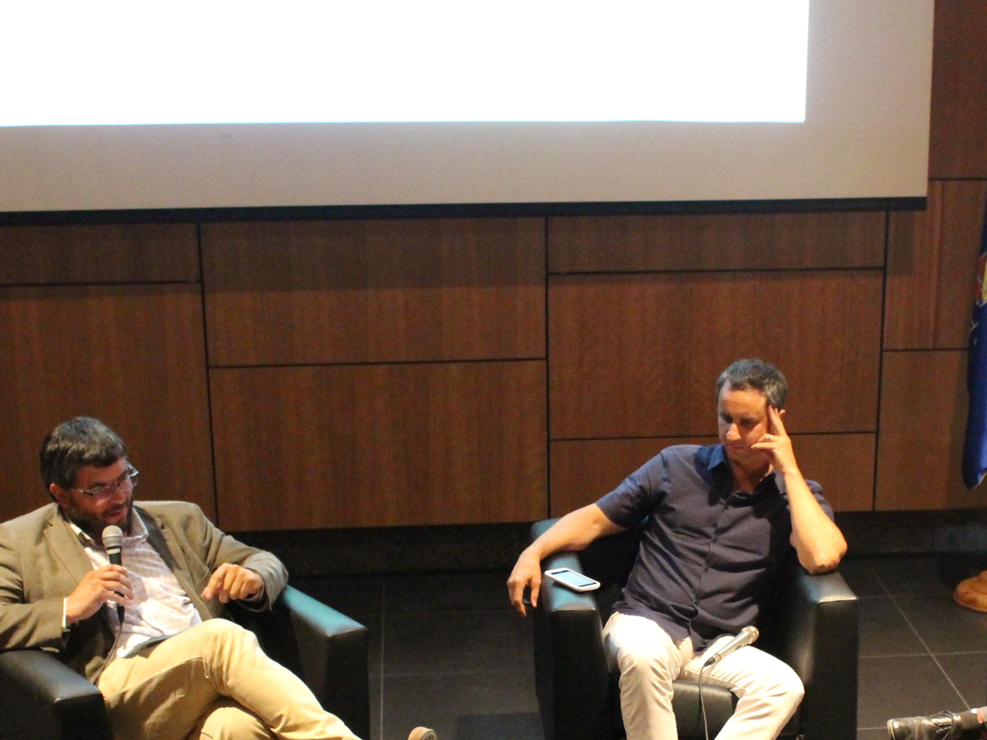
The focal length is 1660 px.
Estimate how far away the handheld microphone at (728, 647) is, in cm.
411.3
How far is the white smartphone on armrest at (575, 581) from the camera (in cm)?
414.1
